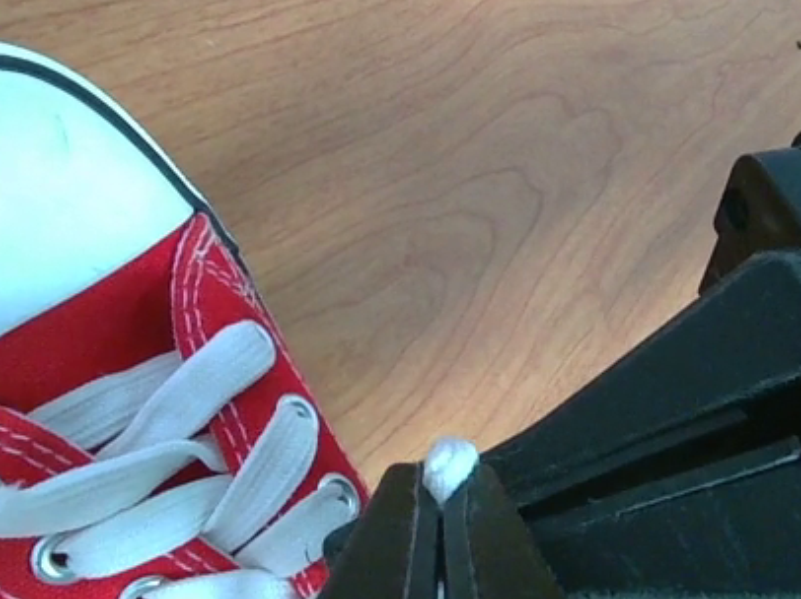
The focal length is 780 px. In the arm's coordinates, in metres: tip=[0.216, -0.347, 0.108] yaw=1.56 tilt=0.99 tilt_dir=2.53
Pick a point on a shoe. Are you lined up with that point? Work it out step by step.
Shoe: at (81, 475)
Where the gripper would land if lowered vertically: (262, 506)
Error right in the picture ~ -0.028 m
Error up in the picture ~ 0.005 m
Picture right, in the arm's axes = (cos(yaw), sin(yaw)) = (cos(1.56), sin(1.56)) = (0.011, 1.000)
Picture up, in the arm's axes = (-sin(yaw), cos(yaw)) = (-1.000, 0.011)
Move = error right * picture right + error up * picture up = -0.028 * (0.011, 1.000) + 0.005 * (-1.000, 0.011) = (-0.005, -0.028) m
Target = tip + move = (0.216, -0.347) + (-0.005, -0.028) = (0.211, -0.375) m
Length of the move = sqrt((-0.005)**2 + (-0.028)**2) = 0.028 m
Lined up (within 0.02 m)? 0.028 >= 0.02, so no
